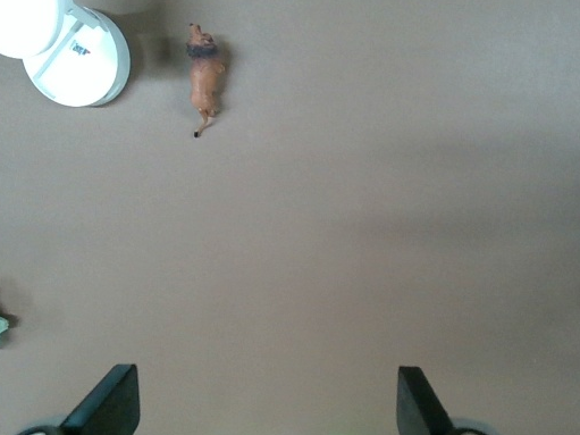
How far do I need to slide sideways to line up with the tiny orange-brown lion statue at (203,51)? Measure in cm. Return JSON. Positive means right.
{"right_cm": -9.3}

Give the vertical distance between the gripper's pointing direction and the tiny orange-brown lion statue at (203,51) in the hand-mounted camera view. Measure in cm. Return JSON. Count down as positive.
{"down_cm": -22.8}

